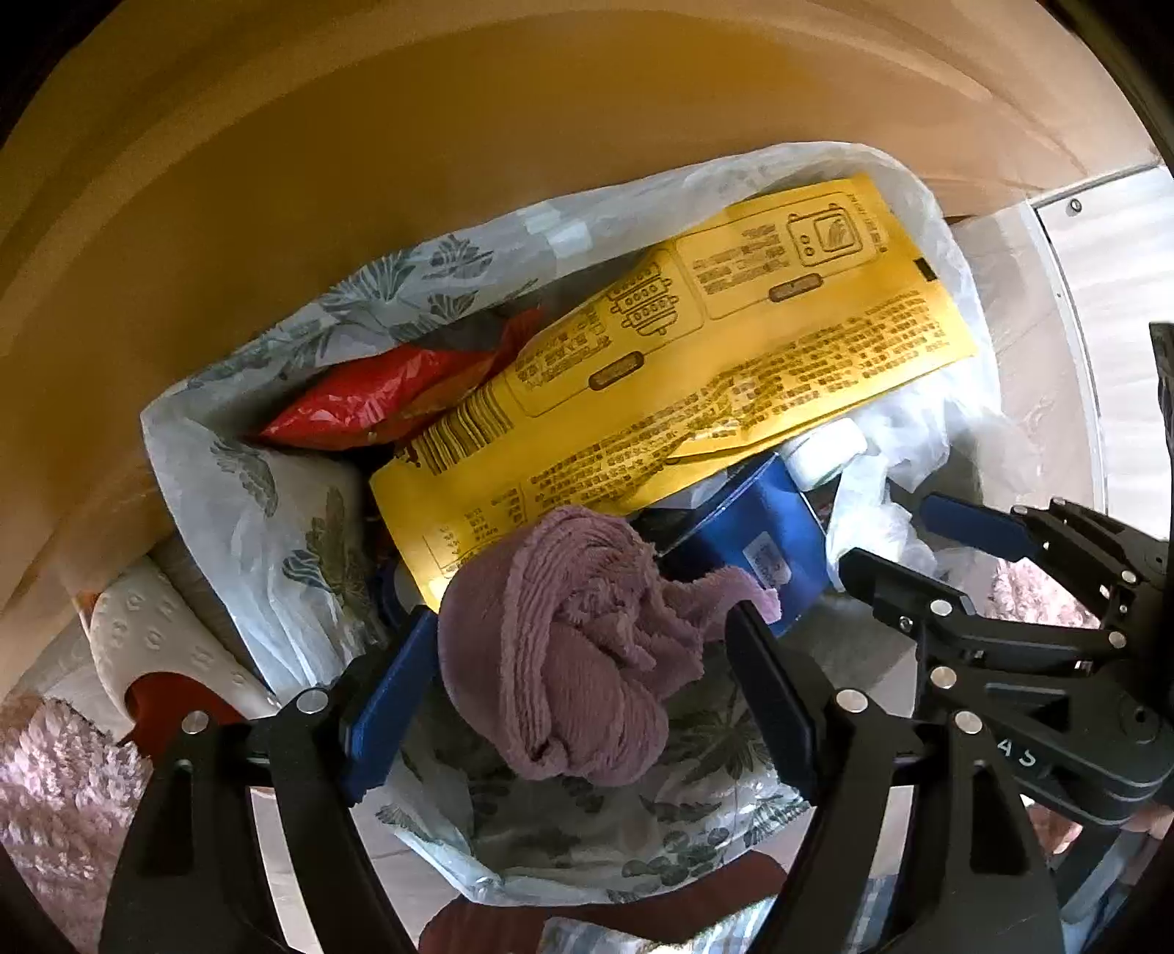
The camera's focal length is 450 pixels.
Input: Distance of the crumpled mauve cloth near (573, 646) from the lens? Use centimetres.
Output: About 10.1 centimetres.
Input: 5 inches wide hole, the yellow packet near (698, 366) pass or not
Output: Yep.
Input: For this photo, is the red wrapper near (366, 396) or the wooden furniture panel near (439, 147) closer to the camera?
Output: The wooden furniture panel.
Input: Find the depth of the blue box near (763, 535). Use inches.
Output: About 5.9 inches.
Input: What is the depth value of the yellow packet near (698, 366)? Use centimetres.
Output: About 12.5 centimetres.
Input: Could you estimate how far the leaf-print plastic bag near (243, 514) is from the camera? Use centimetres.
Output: About 8.5 centimetres.
